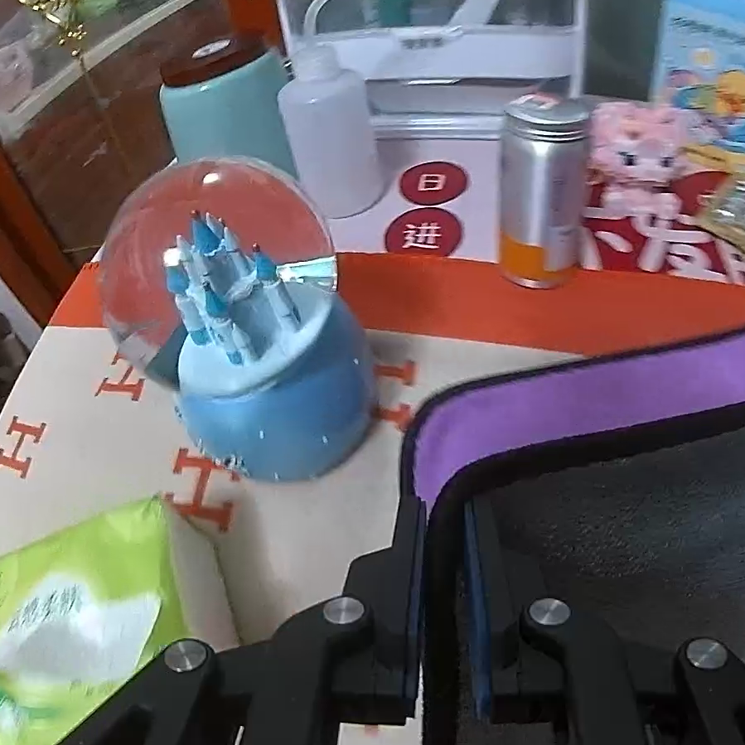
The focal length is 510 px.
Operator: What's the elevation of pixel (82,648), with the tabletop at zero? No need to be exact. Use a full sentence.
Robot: Pixel (82,648) is 6 cm above the tabletop.
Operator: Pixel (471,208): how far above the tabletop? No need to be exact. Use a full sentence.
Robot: Measured up from the tabletop, pixel (471,208) is at 0 cm.
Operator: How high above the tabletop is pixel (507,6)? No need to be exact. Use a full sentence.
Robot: Measured up from the tabletop, pixel (507,6) is at 13 cm.
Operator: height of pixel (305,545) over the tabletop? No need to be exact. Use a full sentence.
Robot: Measured up from the tabletop, pixel (305,545) is at 0 cm.
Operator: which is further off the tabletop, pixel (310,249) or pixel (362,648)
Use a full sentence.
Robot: The one that's higher is pixel (362,648).
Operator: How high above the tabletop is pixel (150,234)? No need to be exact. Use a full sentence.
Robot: Pixel (150,234) is 14 cm above the tabletop.
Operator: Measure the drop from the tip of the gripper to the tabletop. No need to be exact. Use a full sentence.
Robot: The tool tip's height over the tabletop is 10 cm.
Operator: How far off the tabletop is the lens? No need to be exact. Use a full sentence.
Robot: The lens's height over the tabletop is 23 cm.
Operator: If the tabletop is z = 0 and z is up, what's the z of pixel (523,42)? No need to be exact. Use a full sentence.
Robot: Relative to the tabletop, the height of pixel (523,42) is 10 cm.
